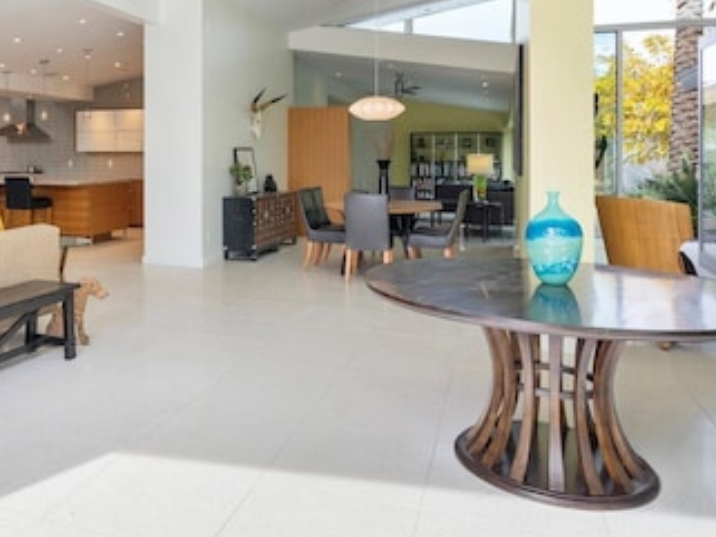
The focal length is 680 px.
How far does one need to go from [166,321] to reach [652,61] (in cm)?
566

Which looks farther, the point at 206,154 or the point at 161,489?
the point at 206,154

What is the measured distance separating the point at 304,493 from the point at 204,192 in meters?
5.14

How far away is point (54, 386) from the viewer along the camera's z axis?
3.35m

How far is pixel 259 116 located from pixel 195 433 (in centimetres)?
648

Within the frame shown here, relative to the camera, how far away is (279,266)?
24.7ft

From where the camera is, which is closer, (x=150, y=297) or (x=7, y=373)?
(x=7, y=373)

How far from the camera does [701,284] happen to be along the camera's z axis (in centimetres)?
291

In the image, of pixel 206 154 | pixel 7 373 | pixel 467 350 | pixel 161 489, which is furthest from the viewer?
pixel 206 154

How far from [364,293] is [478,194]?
506 centimetres

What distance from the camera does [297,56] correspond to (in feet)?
35.9

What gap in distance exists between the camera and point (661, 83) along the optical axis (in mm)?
7439

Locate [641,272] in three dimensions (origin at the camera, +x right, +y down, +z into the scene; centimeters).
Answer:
(114, 0, 313)

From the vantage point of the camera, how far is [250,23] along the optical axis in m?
8.34

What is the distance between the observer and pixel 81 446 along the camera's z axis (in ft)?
8.85

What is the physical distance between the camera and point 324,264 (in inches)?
307

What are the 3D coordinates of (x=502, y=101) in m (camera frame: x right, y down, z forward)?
(2.76, -3.34, 13.85)

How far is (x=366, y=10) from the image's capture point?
9.79 meters

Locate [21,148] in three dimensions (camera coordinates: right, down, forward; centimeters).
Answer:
(-639, -225, 1175)

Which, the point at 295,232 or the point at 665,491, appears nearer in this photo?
the point at 665,491

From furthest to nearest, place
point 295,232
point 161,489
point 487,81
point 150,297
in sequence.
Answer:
1. point 487,81
2. point 295,232
3. point 150,297
4. point 161,489

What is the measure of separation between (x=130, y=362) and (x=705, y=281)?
281 centimetres

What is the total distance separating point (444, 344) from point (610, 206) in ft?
5.42
